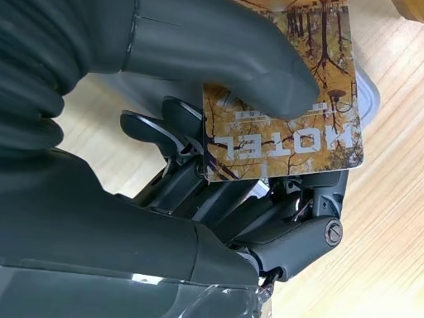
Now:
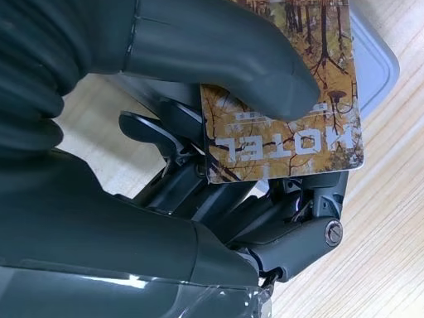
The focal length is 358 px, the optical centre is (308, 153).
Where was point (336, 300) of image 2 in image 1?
[323, 303]
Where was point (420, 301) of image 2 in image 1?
[400, 303]
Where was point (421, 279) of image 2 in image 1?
[401, 283]
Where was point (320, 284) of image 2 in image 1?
[309, 288]
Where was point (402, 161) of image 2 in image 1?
[382, 174]
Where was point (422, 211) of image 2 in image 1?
[401, 219]
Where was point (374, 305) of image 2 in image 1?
[358, 308]
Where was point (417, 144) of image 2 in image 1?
[396, 159]
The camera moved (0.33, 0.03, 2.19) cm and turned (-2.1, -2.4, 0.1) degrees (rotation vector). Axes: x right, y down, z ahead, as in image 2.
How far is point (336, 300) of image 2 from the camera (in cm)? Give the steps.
Match in image 1: (323, 303)
Lens distortion: small
Without the rotation = (323, 303) rotated by (2.1, 2.4, -0.1) degrees = (338, 288)
Disparity in y = 288 - 300 = -12 px
Pixels from centre = 288 - 153 = 135 px
Depth = (focal length * move down - pixels from centre * move ahead) / disparity = (358 * 0.03 - 135 * 2.19) / (-12) = (10.74 - 295.65) / (-12) = -284.91 / (-12) = 23.7 cm
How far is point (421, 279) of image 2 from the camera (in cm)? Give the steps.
Match in image 1: (401, 283)
Lens distortion: small
Without the rotation = (401, 283) rotated by (2.1, 2.4, -0.1) degrees = (416, 270)
Disparity in y = 270 - 279 = -9 px, too small to triangulate
Depth ≈ 25.2 cm
